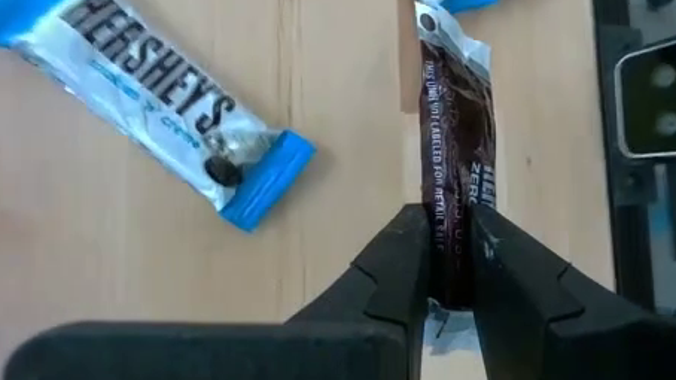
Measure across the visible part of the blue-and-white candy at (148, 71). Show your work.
Physical size ≈ 2.9 cm
Endpoints: (110, 122), (170, 42)
Size in pixels = √((170 - 110)² + (122 - 42)²) = 100 px
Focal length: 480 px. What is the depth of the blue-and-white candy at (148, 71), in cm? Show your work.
Depth = focal length · physical size / size in pixels = 480 · 2.9 / 100 = 13.9 cm
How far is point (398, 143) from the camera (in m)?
0.17
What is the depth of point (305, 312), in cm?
6.2
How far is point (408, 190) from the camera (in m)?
0.17
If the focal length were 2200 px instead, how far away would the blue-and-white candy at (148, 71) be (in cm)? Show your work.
Depth = focal length · physical size / size in pixels = 2200 · 2.9 / 100 = 63.8 cm
